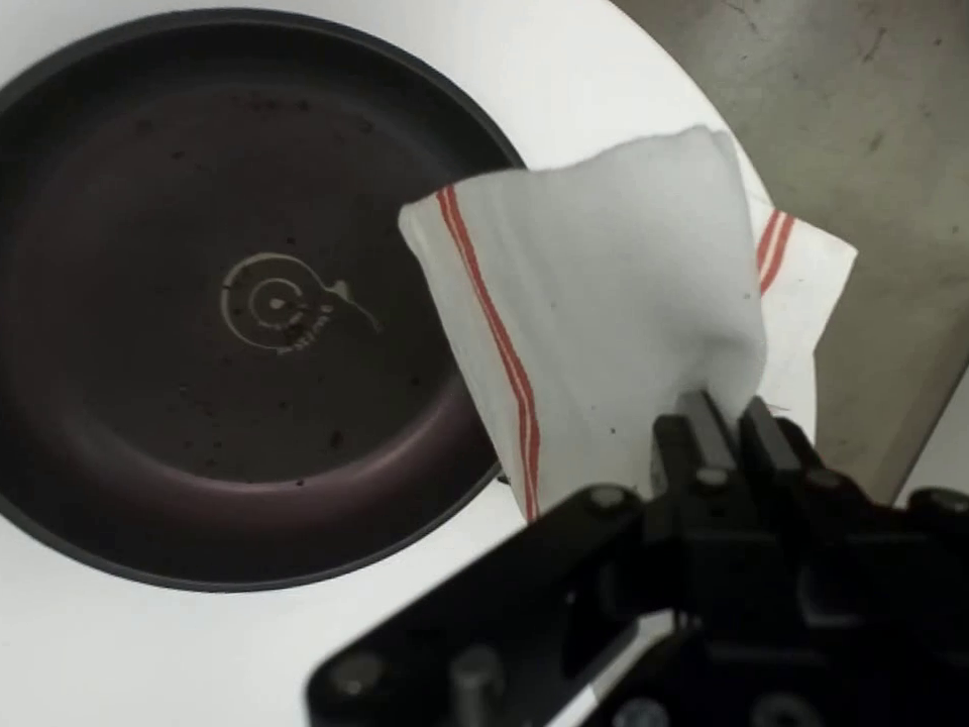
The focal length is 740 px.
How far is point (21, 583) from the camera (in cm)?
43.2
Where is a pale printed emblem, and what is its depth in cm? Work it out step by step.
Position in the image: (276, 303)
Endpoints: (222, 317), (345, 284)
Apparent size = √((345 − 222)² + (317 − 284)²) = 127 px
Physical size ≈ 7.0 cm
Depth = focal length × physical size / apparent size = 740 × 7.0 / 127 = 40.8 cm
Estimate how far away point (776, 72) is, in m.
1.316
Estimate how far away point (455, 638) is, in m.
0.089
